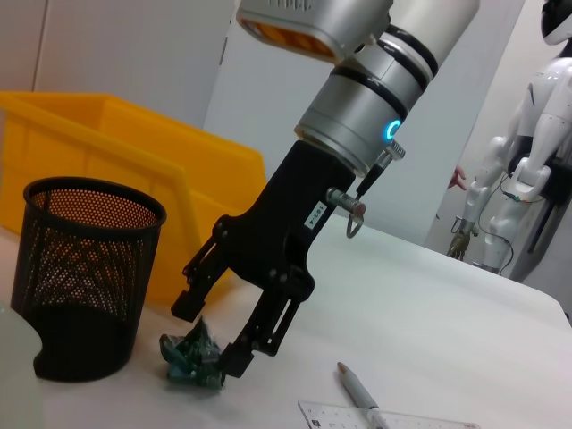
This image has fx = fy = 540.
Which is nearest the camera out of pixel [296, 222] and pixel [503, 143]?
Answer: pixel [296, 222]
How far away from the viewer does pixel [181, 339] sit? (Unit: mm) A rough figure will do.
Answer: 375 millimeters
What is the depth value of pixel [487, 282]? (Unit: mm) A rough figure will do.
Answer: 741 millimeters
